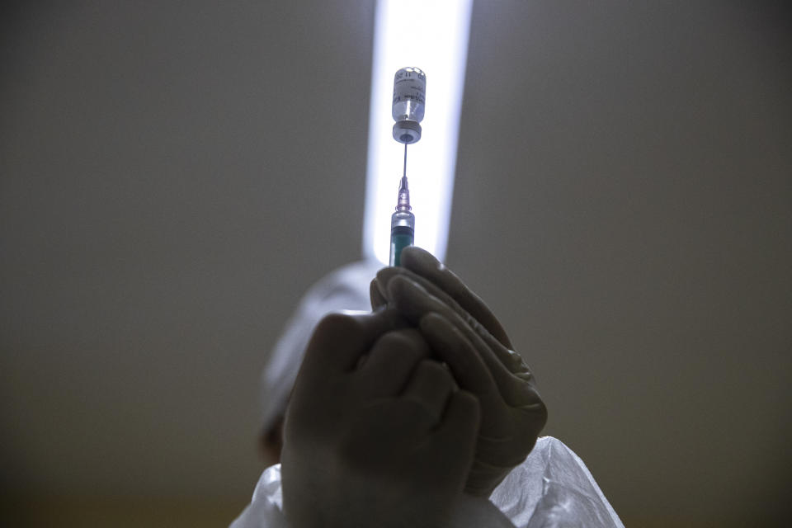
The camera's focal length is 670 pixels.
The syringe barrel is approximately 11 mm in width.
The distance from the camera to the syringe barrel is 310 mm.
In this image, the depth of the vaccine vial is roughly 331 mm.
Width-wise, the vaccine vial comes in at 16 mm.
